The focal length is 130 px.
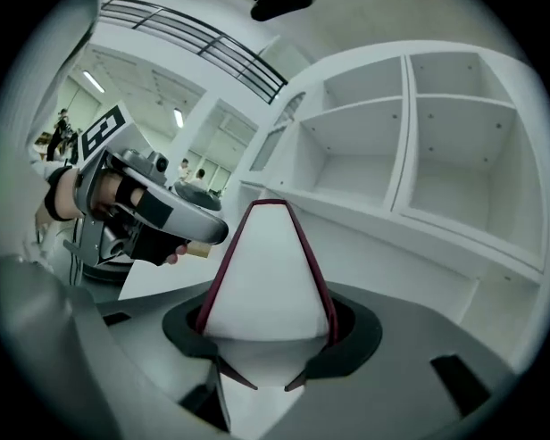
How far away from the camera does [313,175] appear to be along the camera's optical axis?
2.002 feet

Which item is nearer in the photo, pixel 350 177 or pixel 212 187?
pixel 350 177

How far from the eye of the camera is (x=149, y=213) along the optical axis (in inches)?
3.30

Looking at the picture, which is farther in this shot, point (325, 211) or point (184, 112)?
point (184, 112)

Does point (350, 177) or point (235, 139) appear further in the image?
point (235, 139)

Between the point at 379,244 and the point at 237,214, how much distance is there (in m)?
0.67

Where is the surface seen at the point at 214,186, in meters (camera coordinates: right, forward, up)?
(-2.755, 5.769, 1.503)

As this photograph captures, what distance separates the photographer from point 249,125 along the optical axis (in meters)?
1.99

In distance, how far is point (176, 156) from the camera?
4.858ft

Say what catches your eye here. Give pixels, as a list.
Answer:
- book (267, 274)

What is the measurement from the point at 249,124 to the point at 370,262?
2.48m

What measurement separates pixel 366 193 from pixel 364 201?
3.2cm

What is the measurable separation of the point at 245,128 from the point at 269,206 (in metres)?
2.85

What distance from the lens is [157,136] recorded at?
3.98 meters

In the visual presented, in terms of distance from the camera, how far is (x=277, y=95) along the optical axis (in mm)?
2021

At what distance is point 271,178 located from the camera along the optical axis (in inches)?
19.69

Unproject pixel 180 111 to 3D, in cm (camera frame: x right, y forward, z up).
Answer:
(-214.2, 216.5, 246.9)

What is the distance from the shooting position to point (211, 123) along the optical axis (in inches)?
97.85
